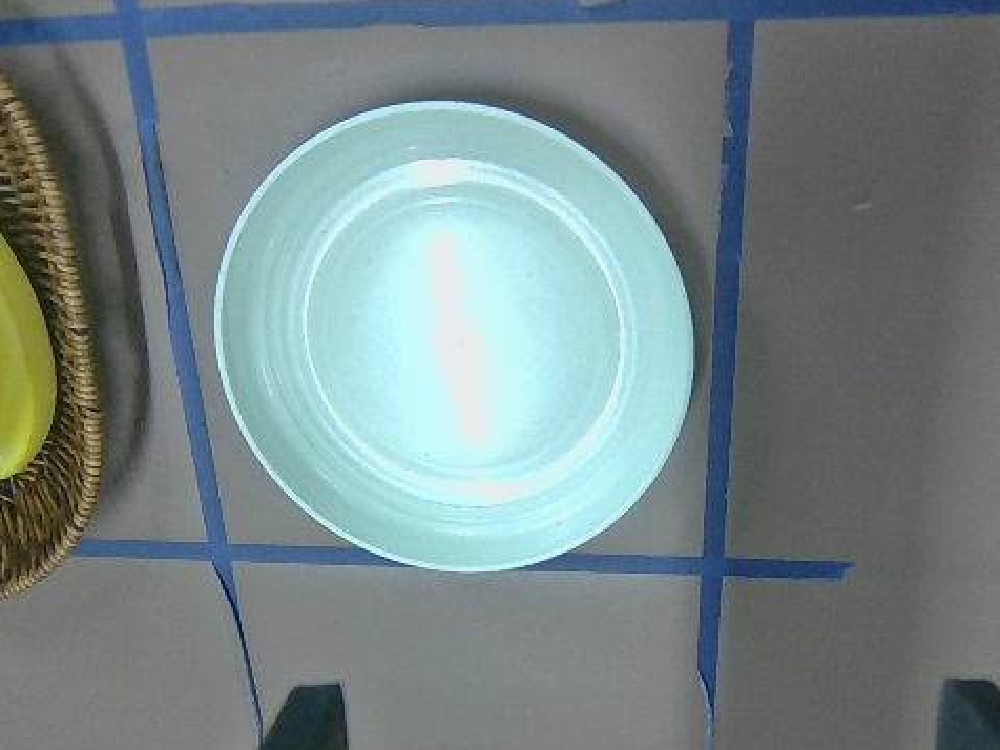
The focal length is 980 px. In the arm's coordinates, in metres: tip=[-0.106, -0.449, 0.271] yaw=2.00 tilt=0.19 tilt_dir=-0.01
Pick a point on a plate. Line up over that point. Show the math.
Plate: at (456, 322)
Where the gripper would land: (662, 325)
Offset right in the image ≈ -0.086 m
Offset up in the image ≈ -0.001 m
Image right, in the arm's axes = (cos(yaw), sin(yaw)) = (cos(2.00), sin(2.00)) = (-0.416, 0.909)
Image up, in the arm's axes = (-sin(yaw), cos(yaw)) = (-0.909, -0.416)
Move = offset right × image right + offset up × image up = -0.086 × (-0.416, 0.909) + (-0.001) × (-0.909, -0.416) = (0.037, -0.078) m
Target = tip + move = (-0.106, -0.449) + (0.037, -0.078) = (-0.069, -0.527) m
Distance to move = √(0.037² + (-0.078)²) = 0.086 m
Already lined up (within 0.02 m)? 0.086 ≥ 0.02, so no
